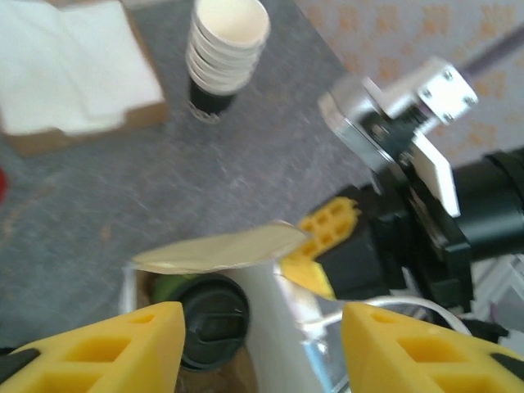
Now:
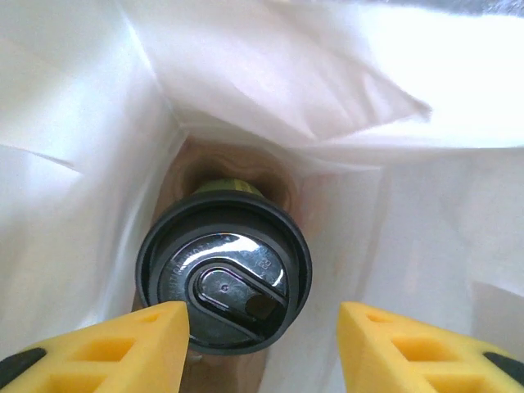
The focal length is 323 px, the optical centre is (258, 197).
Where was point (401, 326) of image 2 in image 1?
on the gripper
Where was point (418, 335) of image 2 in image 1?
on the gripper
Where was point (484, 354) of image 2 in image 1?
on the gripper
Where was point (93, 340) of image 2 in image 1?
on the gripper
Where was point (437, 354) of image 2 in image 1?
on the gripper
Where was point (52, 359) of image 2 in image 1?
on the gripper
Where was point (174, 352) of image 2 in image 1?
on the gripper
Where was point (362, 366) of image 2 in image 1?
on the gripper
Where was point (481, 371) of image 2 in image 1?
on the gripper
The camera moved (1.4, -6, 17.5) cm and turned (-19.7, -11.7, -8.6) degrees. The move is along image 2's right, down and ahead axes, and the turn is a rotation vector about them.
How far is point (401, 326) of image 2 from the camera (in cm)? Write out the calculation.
Same point in image 1: it moves with the camera, so can't triangulate
Depth: about 7.3 cm
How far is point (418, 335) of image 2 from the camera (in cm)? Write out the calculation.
Same point in image 1: it moves with the camera, so can't triangulate
Depth: about 7.0 cm
